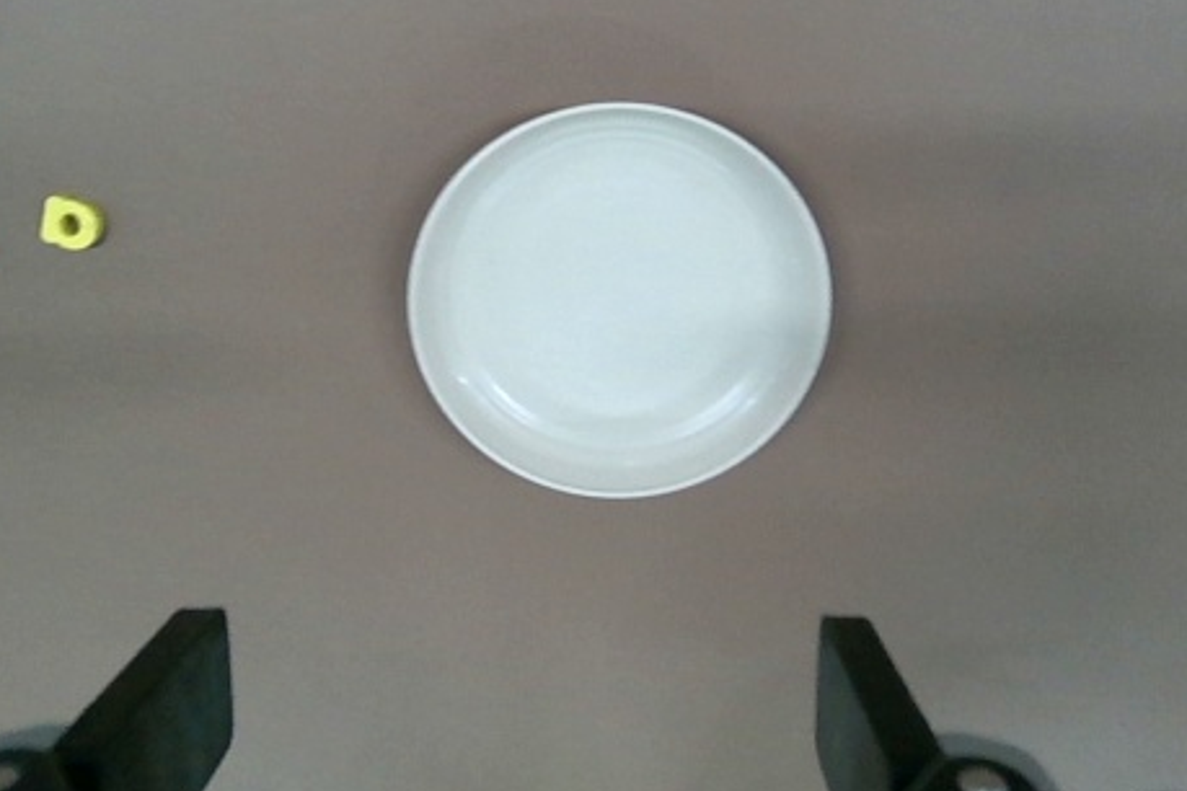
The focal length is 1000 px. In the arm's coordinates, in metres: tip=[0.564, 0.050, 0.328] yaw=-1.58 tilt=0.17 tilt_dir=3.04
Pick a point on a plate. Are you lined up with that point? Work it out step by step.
Plate: pixel (624, 295)
Going straight down, the gripper lands at: (578, 205)
Offset right in the image ≈ 0.021 m
Offset up in the image ≈ -0.046 m
Image right, in the arm's axes = (cos(yaw), sin(yaw)) = (cos(-1.58), sin(-1.58)) = (-0.009, -1.000)
Image up, in the arm's axes = (-sin(yaw), cos(yaw)) = (1.000, -0.009)
Move = offset right × image right + offset up × image up = 0.021 × (-0.009, -1.000) + (-0.046) × (1.000, -0.009) = (-0.046, -0.021) m
Goal = tip + move = (0.564, 0.050) + (-0.046, -0.021) = (0.518, 0.029) m
Distance to move = √((-0.046)² + (-0.021)²) = 0.051 m
Lined up (within 0.02 m)? 0.051 ≥ 0.02, so no
